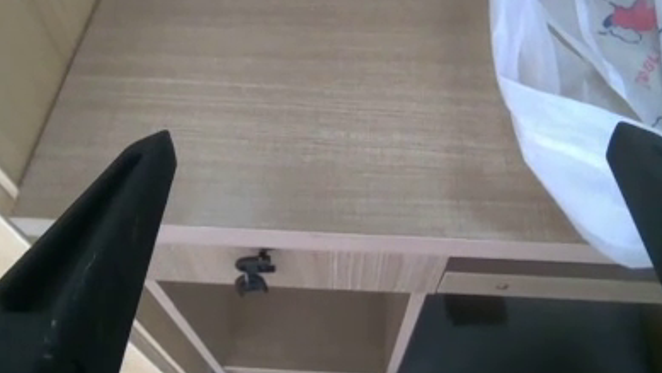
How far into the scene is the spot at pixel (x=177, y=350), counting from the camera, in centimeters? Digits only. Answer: 81.3
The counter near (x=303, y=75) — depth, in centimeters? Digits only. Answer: 46.7
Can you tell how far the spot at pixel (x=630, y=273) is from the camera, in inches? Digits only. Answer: 18.7
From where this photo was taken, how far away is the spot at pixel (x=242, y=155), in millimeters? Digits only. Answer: 422
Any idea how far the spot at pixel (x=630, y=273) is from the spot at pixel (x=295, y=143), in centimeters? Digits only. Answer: 30.4
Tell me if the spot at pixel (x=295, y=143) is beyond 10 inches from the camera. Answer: Yes.
